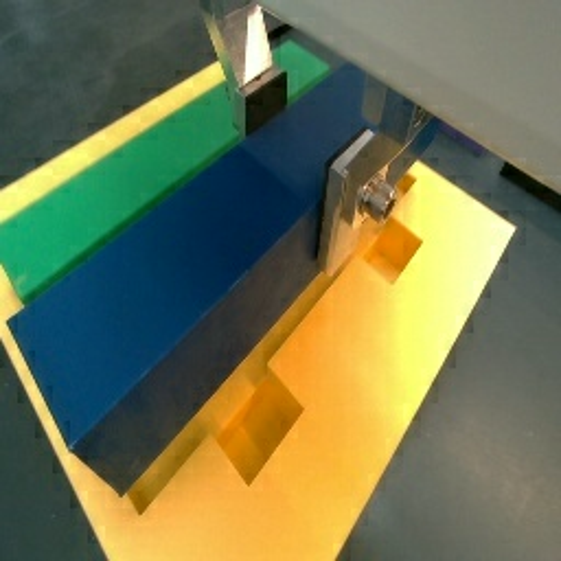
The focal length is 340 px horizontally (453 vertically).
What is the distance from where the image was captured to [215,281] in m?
0.101

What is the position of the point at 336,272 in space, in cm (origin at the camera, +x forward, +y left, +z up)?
(18.9, -3.4, 0.4)

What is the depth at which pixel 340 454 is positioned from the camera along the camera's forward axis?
13.8 cm

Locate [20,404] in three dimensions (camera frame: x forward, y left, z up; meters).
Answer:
(0.198, 0.147, -0.053)

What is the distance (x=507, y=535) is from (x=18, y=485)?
0.254 metres

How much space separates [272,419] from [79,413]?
10.1 cm

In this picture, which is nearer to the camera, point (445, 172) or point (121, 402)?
point (121, 402)

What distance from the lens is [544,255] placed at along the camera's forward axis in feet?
0.865

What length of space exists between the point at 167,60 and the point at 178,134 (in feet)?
0.628

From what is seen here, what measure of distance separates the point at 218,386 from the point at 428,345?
0.102 meters

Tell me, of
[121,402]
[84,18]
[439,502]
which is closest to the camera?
[121,402]

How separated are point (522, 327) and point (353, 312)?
0.146 metres

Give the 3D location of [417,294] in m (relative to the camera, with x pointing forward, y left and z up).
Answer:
(0.176, -0.074, -0.005)

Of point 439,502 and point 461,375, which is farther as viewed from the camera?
point 461,375

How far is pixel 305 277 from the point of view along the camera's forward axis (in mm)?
139

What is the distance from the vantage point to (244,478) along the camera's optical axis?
154 mm

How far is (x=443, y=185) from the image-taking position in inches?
8.49

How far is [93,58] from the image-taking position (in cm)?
30.0

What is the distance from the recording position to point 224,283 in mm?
100

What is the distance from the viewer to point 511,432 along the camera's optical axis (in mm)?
199

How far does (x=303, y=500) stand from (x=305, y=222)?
0.079m

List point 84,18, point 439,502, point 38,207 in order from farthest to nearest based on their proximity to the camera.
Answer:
point 84,18 → point 439,502 → point 38,207

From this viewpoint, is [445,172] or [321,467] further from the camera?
[445,172]
